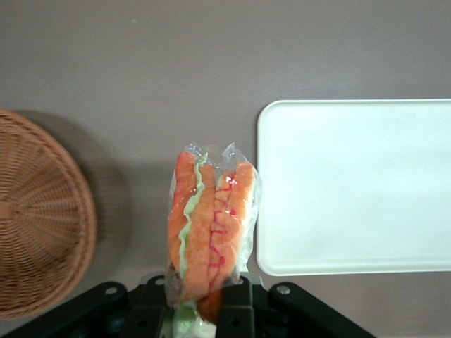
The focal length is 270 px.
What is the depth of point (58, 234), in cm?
40.0
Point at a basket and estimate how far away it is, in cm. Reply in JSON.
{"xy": [34, 225], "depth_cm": 39.4}
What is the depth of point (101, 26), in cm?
36.8
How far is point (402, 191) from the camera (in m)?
0.414
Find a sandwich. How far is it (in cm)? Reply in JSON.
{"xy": [209, 222], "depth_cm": 12.7}
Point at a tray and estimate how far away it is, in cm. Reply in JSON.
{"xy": [359, 184], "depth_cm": 41.0}
